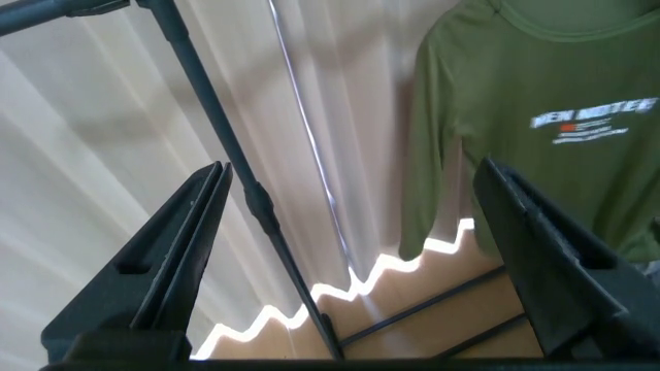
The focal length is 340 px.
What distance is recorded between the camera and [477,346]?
101.7 cm

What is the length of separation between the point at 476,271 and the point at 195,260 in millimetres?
1239

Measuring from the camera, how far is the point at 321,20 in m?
0.616

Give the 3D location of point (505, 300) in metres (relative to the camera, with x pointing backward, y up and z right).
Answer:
(-1.094, -0.380, 0.592)

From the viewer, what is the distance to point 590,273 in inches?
3.80

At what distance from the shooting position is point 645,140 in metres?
0.451

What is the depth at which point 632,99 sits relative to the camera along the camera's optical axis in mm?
429

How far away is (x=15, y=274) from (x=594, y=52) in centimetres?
114.8

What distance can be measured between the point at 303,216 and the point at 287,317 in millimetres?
473

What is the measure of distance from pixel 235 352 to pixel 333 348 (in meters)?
0.473

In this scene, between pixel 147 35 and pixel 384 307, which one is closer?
pixel 147 35

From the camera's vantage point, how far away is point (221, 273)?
3.184 feet

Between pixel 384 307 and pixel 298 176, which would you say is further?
pixel 384 307

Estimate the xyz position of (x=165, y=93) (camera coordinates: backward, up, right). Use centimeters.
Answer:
(-58.0, 15.8, -27.5)

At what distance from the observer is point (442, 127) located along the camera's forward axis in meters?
0.622

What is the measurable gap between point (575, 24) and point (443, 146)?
11.15 inches

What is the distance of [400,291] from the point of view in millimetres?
1188

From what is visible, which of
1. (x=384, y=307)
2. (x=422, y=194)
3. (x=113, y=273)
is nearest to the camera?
(x=113, y=273)

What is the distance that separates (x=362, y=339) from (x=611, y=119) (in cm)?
92.9

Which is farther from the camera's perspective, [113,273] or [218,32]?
[218,32]

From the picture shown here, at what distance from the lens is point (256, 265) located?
97.4cm

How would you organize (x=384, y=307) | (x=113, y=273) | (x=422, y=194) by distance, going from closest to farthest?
(x=113, y=273)
(x=422, y=194)
(x=384, y=307)

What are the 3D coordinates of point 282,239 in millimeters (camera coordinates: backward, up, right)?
(-532, -87, -68)
